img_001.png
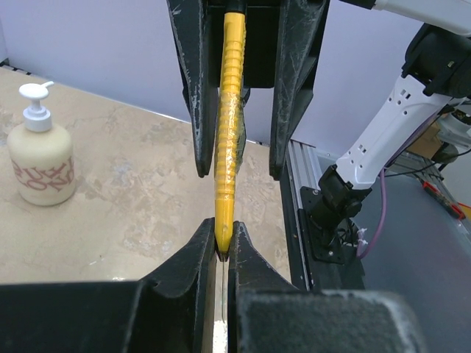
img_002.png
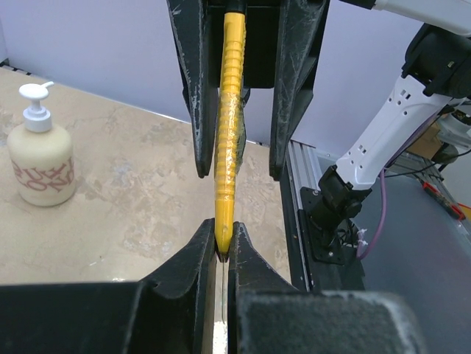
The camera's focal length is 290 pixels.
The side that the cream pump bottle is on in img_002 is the left.
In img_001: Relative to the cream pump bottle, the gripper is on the right.
